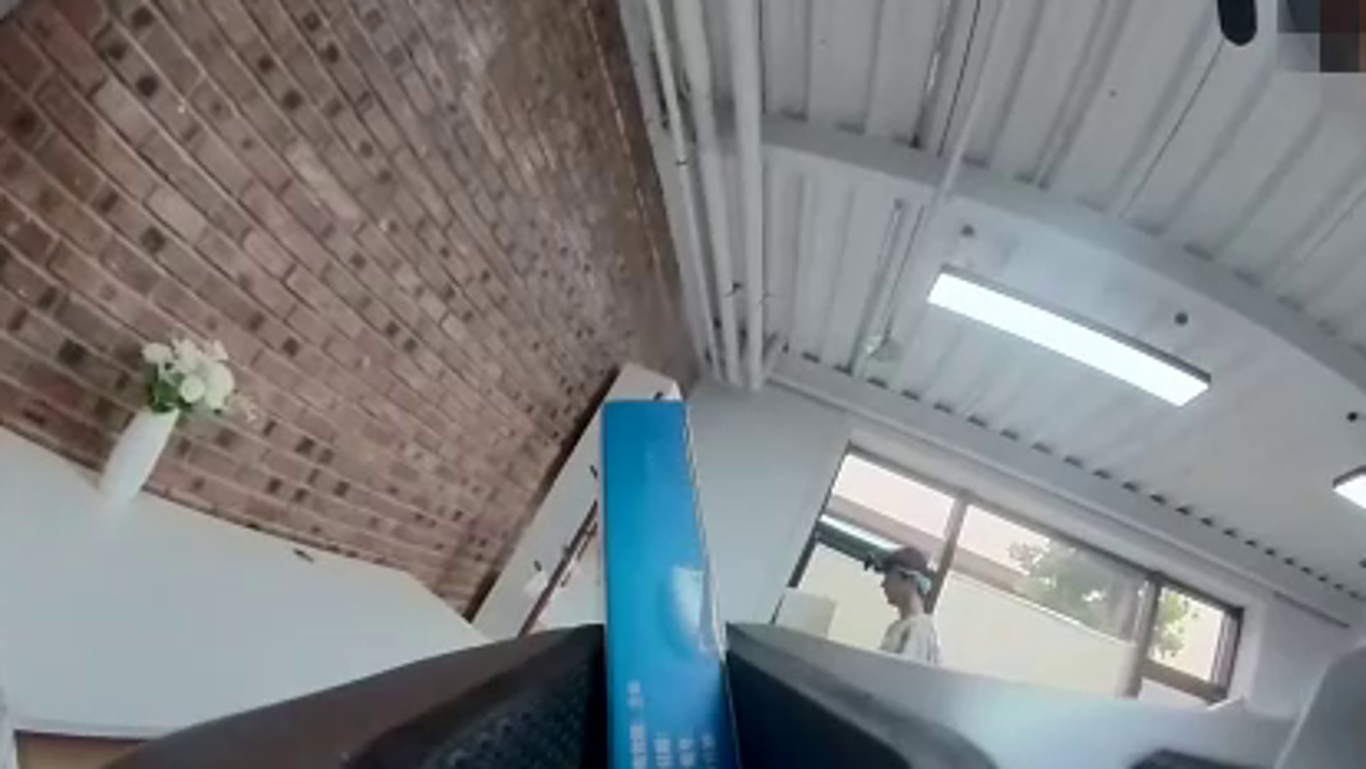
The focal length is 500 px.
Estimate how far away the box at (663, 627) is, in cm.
10.3
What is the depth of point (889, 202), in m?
1.949
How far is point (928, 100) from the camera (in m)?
1.494
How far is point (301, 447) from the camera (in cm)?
99.3
